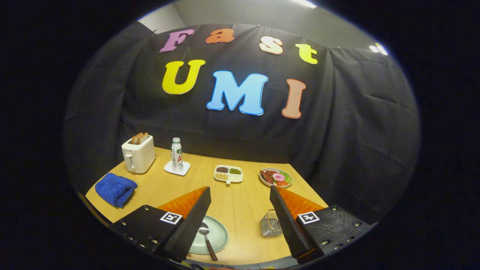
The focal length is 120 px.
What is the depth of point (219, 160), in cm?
81.0
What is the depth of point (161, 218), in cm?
5.4
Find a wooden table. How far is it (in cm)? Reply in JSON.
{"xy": [240, 202], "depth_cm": 45.1}
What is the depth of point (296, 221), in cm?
6.5
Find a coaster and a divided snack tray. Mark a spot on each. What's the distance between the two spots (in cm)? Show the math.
Coaster: at (184, 169), depth ≈ 60.5 cm
Divided snack tray: at (228, 174), depth ≈ 64.5 cm
Offset in the image plane ≈ 24.7 cm
Depth offset = 64.5 - 60.5 = 4.0 cm
Distance = sqrt(offset in the image plane^2 + depth offset^2) = sqrt(24.7^2 + 4.0^2) = 25.0 cm
